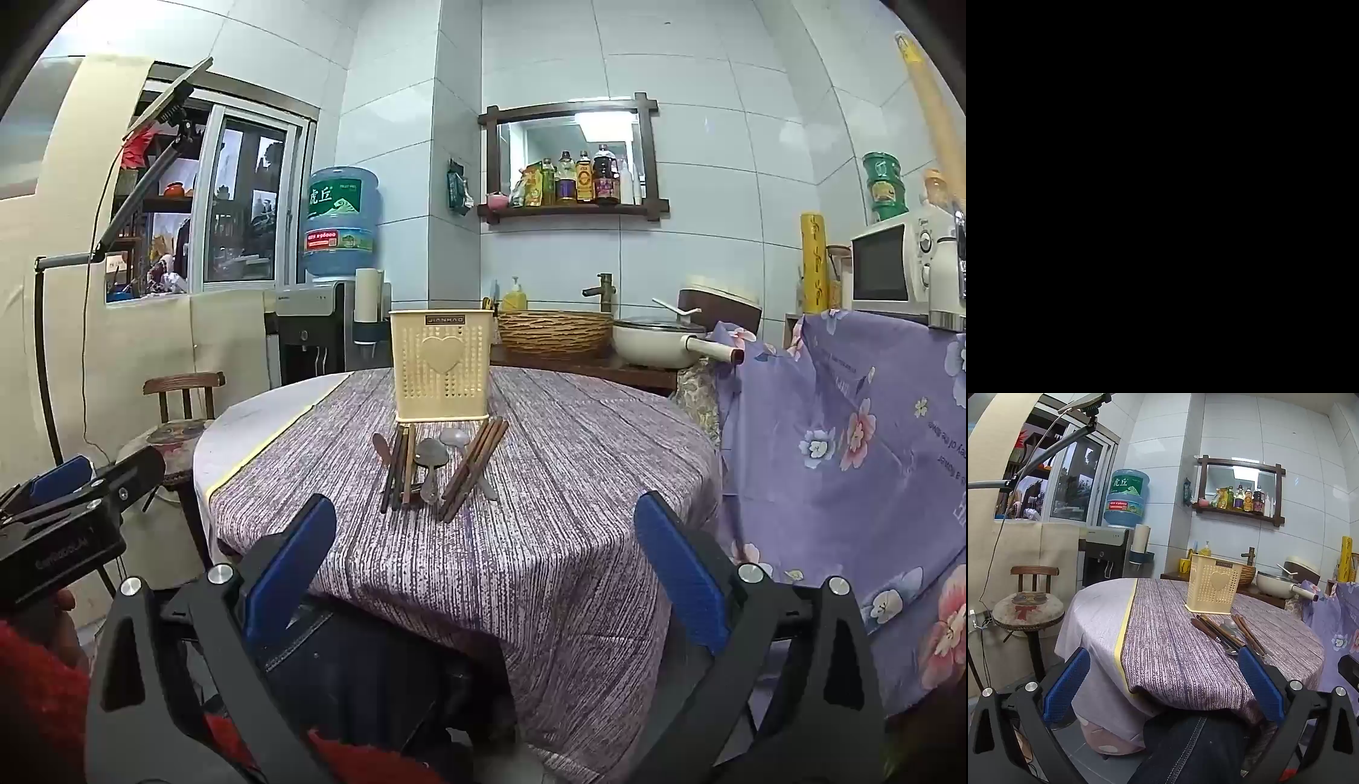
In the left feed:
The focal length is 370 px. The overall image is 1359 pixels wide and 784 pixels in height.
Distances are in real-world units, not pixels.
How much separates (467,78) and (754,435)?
1740mm

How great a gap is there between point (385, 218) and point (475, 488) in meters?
1.205

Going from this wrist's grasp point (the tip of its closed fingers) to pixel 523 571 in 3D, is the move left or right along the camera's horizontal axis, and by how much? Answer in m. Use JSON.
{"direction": "right", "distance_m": 0.025}

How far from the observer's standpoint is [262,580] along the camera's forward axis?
0.216 ft

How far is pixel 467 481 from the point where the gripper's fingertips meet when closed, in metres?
0.209

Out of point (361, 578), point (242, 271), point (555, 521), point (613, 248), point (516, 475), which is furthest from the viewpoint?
point (613, 248)

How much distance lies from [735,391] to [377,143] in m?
1.479

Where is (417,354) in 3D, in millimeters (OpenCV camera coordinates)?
(-90, -47, 497)

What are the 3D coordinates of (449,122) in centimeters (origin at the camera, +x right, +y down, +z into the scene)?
(-13.8, -103.6, 117.2)

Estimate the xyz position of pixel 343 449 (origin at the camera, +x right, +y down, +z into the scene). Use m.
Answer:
(-0.166, 0.070, 0.412)

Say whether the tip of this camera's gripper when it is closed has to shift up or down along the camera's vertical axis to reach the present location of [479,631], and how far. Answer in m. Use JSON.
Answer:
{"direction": "down", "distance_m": 0.124}

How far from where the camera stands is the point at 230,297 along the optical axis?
0.996 metres

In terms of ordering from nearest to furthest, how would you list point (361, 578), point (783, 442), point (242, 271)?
point (361, 578), point (783, 442), point (242, 271)

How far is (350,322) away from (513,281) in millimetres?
709

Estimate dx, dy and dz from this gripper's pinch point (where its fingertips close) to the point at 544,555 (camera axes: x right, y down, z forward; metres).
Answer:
(0.041, 0.076, 0.104)

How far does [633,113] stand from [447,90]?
759mm

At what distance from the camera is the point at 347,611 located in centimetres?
23.3

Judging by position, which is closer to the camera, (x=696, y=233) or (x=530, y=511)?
(x=530, y=511)

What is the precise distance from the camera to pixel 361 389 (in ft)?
2.303

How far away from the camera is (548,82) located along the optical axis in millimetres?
1217

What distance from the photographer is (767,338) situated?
111.6 centimetres

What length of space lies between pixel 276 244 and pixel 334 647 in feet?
4.551

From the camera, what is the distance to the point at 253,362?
3.643 ft

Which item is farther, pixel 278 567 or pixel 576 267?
pixel 576 267

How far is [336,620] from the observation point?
22.9 cm

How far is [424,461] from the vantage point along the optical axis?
37.6 cm
